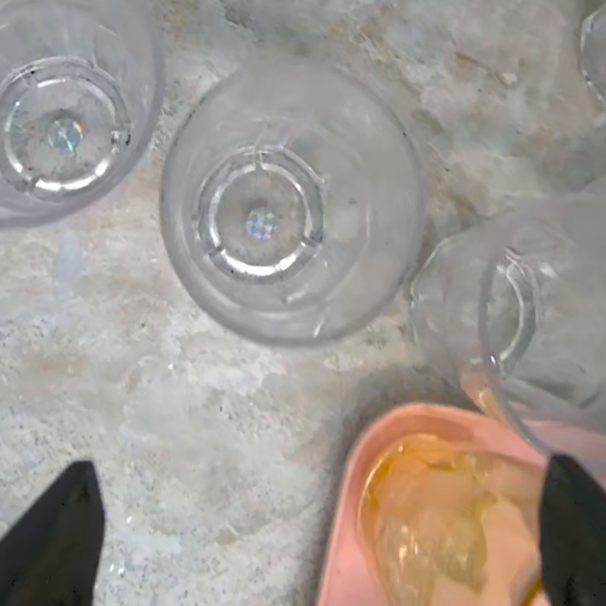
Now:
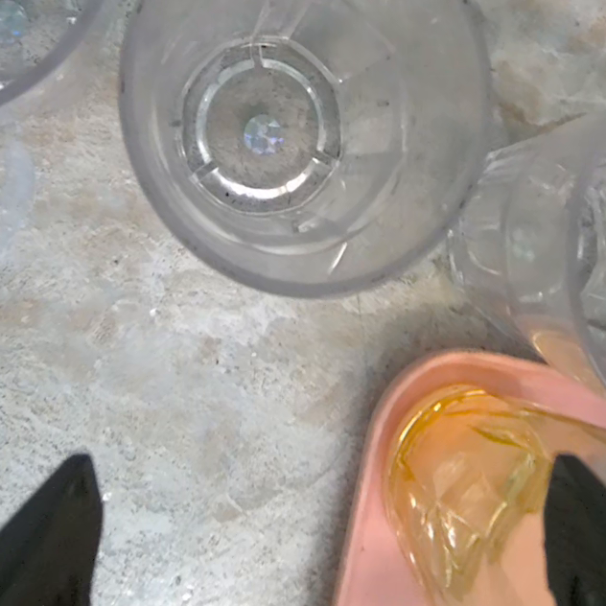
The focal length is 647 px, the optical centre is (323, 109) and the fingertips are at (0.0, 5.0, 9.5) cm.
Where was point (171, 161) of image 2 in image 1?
[190, 244]
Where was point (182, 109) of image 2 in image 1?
[198, 203]
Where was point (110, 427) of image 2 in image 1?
[134, 461]
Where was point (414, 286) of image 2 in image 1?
[383, 348]
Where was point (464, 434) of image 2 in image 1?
[423, 472]
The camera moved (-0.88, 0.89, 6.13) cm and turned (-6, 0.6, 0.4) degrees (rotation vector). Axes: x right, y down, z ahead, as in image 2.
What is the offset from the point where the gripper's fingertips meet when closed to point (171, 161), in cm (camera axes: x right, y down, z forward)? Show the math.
In image 1: (190, 244)
Lens distortion: small, but non-square pixels can throw off triangulation
Depth by eye ≈ 14.3 cm
Right of the camera = (x - centre x) · depth / focal length = (171 - 323) · 14.3 / 647 = -3.4 cm
Down from the camera = (y - centre y) · depth / focal length = (161 - 109) · 14.3 / 647 = 1.1 cm
From the fingertips = (right, down, depth) - fingertips = (-3.4, 1.1, 14.3) - (0.0, 5.0, 9.5) = (-3.4, -3.9, 4.8) cm
Between the fingers? no
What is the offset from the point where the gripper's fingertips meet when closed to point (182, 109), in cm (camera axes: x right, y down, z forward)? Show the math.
In image 1: (198, 203)
Lens distortion: small, but non-square pixels can throw off triangulation
Depth by eye ≈ 21.9 cm
Right of the camera = (x - centre x) · depth / focal length = (182 - 323) · 21.9 / 647 = -4.8 cm
Down from the camera = (y - centre y) · depth / focal length = (109 - 109) · 21.9 / 647 = 0.0 cm
From the fingertips = (right, down, depth) - fingertips = (-4.8, 0.0, 21.9) - (0.0, 5.0, 9.5) = (-4.8, -5.0, 12.4) cm
Between the fingers? no
